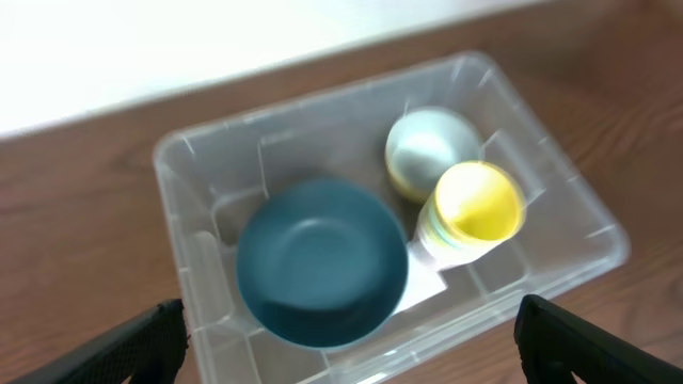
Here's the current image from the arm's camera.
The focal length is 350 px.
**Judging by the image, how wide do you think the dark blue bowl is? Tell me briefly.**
16.5 centimeters

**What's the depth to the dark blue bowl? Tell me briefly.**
Around 39.1 centimeters.

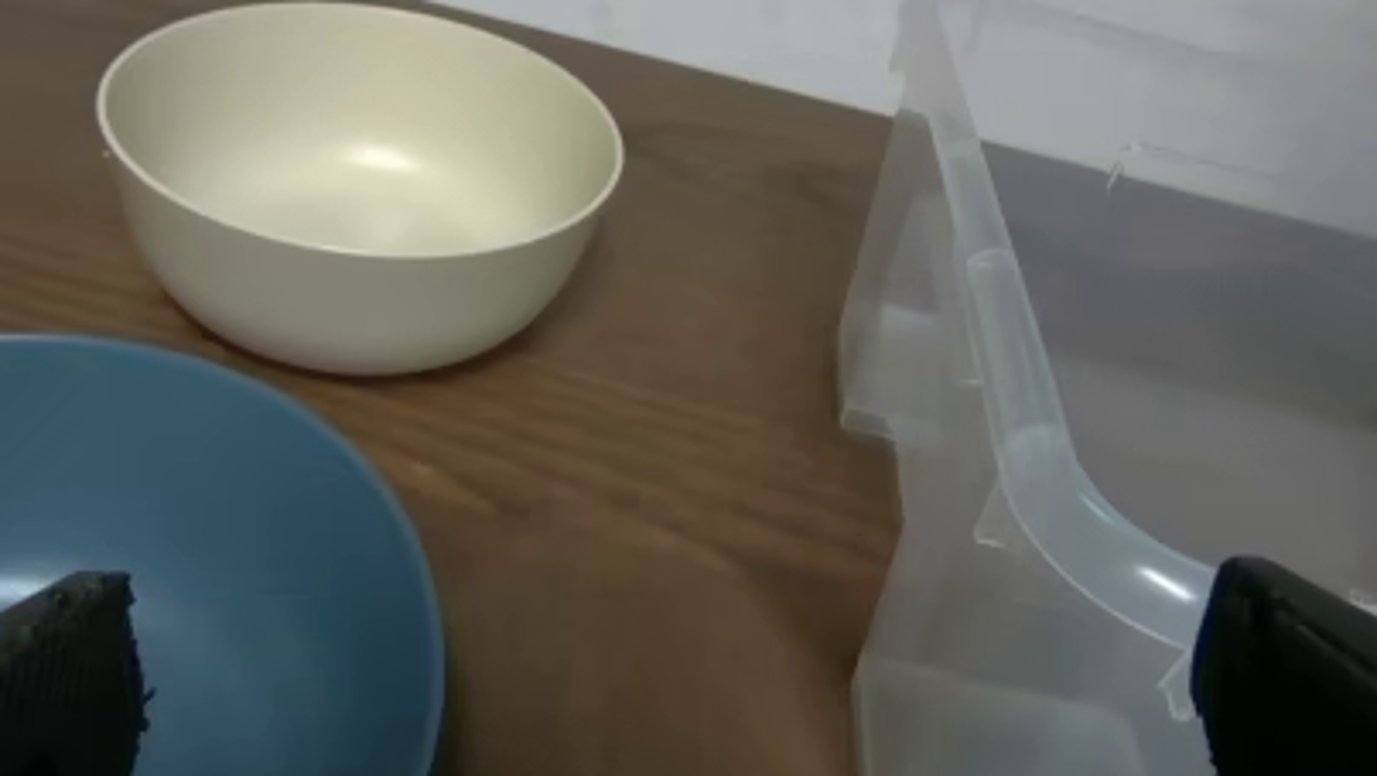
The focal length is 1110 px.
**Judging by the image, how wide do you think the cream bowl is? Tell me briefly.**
15.1 centimeters

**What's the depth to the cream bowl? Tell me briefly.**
Around 44.6 centimeters.

